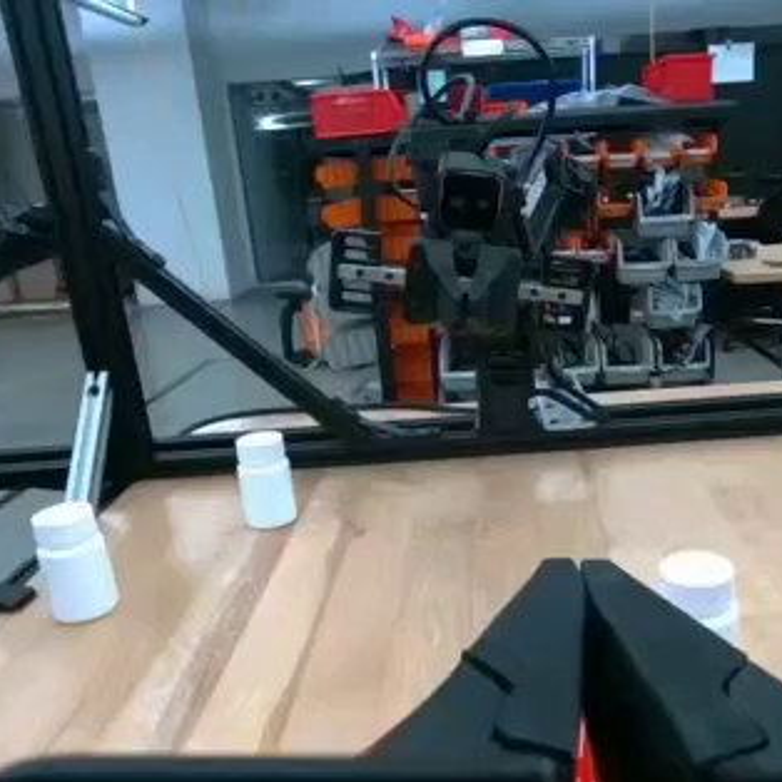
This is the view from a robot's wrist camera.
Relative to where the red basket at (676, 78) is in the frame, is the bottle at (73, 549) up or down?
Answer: down
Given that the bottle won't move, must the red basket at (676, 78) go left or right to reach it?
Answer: left
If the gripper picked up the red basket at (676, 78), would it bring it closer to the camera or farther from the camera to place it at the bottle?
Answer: closer
